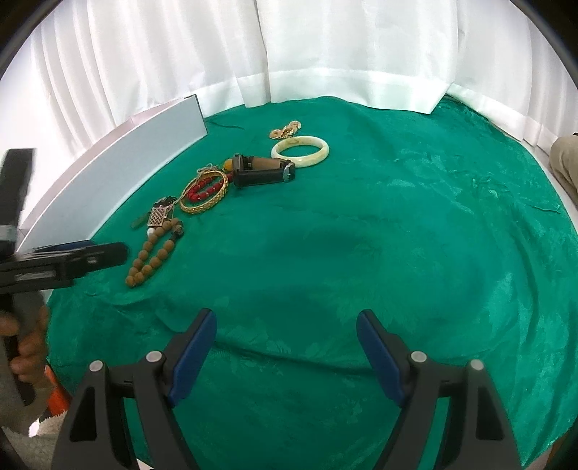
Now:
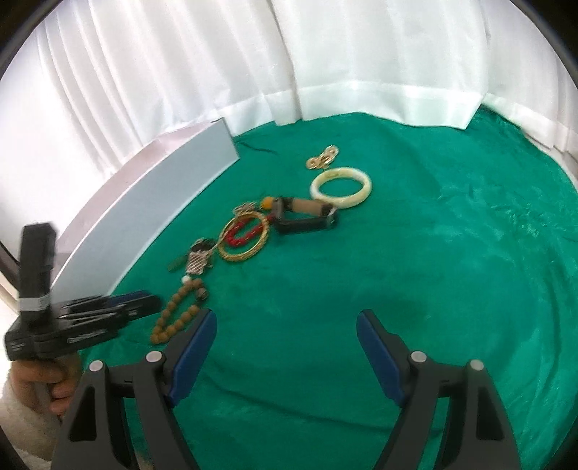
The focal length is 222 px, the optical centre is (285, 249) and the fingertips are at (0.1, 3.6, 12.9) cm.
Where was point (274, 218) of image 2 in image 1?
[234, 171]
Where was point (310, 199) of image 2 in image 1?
[270, 158]
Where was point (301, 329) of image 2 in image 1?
[255, 265]
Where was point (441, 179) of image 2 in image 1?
[400, 146]
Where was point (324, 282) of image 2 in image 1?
[279, 223]
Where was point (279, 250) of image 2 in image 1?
[237, 200]
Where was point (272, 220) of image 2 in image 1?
[232, 175]
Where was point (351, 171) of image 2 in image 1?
[311, 138]
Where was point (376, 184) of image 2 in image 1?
[335, 148]
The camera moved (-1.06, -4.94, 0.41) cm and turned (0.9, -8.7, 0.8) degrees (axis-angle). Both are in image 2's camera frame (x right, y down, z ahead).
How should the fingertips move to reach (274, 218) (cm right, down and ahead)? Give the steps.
In image 1: (234, 171)
Lens distortion: too large to triangulate
Depth ≈ 24.0 cm
Right of the camera = (x - centre x) * depth / focal length = (274 - 285) * 24.0 / 222 = -1.2 cm
Down from the camera = (y - centre y) * depth / focal length = (218 - 249) * 24.0 / 222 = -3.4 cm
Offset = (right, down, depth) - fingertips = (-1.2, -3.4, 24.0) - (0.1, 3.6, 12.9) = (-1.3, -7.0, 11.1) cm
Is that point where the fingertips would close? no
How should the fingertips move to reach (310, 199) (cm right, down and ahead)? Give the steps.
In image 1: (270, 158)
Lens distortion: too large to triangulate
Depth ≈ 25.0 cm
Right of the camera = (x - centre x) * depth / focal length = (310 - 285) * 25.0 / 222 = 2.8 cm
Down from the camera = (y - centre y) * depth / focal length = (199 - 249) * 25.0 / 222 = -5.6 cm
Offset = (right, down, depth) - fingertips = (2.8, -5.6, 25.0) - (0.1, 3.6, 12.9) = (2.7, -9.2, 12.1) cm
Is that point where the fingertips would close? no
